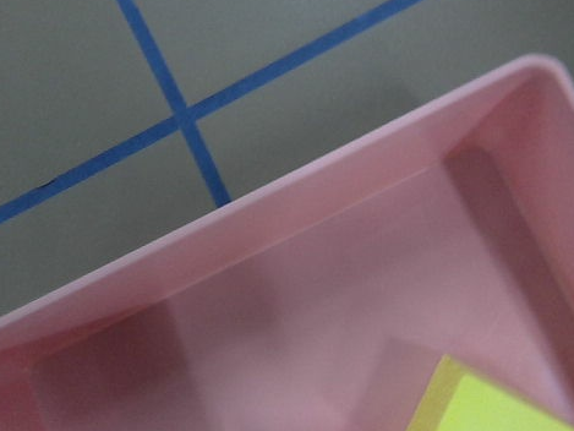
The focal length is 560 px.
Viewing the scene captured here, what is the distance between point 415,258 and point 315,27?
6.12 inches

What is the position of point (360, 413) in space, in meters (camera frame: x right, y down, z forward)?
(0.041, 0.110, 0.317)

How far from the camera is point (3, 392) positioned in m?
0.326

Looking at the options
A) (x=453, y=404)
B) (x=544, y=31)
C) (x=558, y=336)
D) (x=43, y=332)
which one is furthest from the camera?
(x=544, y=31)

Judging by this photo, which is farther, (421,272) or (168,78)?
(168,78)

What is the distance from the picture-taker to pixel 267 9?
1.162 ft

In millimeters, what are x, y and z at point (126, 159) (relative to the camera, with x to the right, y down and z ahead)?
(-100, -35, 355)

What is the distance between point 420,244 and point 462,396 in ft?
0.309

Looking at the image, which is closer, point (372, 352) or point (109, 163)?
point (372, 352)

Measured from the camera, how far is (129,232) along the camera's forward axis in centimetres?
34.9

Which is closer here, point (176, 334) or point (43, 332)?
point (43, 332)

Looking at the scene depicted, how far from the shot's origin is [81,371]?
1.111 feet

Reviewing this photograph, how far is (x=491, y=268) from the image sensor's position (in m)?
0.316

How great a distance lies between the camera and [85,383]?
13.29 inches

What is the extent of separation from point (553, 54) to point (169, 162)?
0.793 ft

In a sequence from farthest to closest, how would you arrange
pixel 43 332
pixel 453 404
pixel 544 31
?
pixel 544 31
pixel 43 332
pixel 453 404

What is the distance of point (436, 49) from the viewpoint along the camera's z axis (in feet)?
1.111

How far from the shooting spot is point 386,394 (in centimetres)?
31.6

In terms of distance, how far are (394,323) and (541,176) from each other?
112 millimetres

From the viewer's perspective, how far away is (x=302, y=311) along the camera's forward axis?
32.6 centimetres

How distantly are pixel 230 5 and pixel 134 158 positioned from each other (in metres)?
0.115

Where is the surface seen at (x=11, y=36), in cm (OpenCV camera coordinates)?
(-18.2, -11.8, 37.3)

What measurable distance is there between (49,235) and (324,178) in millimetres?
197
